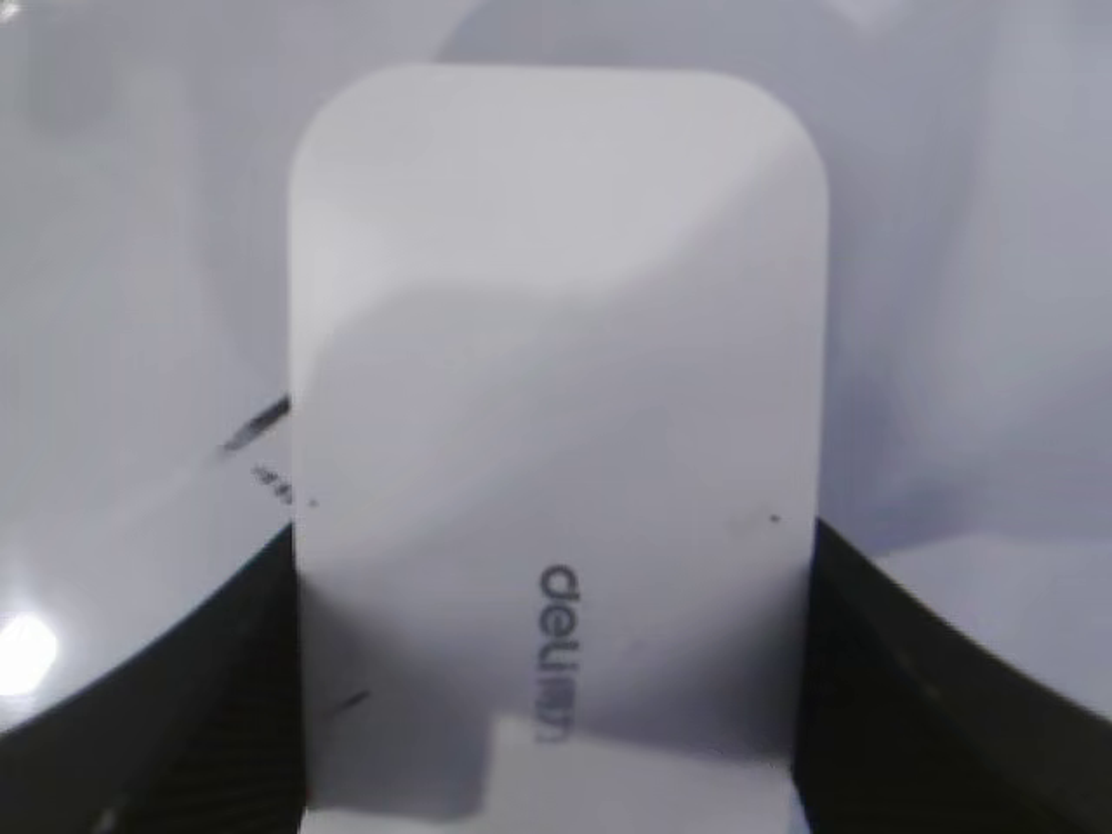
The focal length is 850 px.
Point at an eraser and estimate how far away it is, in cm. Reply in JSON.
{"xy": [556, 313], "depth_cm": 9.9}
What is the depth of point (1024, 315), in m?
0.134
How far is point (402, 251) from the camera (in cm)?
9.7
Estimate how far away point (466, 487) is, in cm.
10.1
